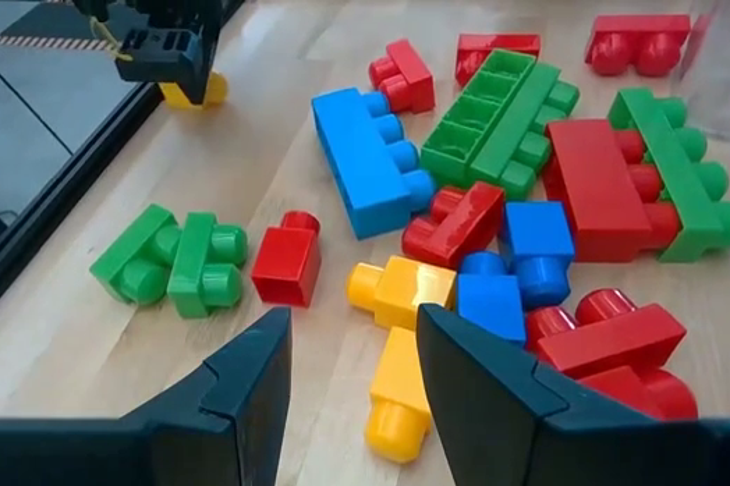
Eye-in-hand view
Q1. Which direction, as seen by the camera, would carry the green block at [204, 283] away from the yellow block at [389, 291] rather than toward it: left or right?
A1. Left

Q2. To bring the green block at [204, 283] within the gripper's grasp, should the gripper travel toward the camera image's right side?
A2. No

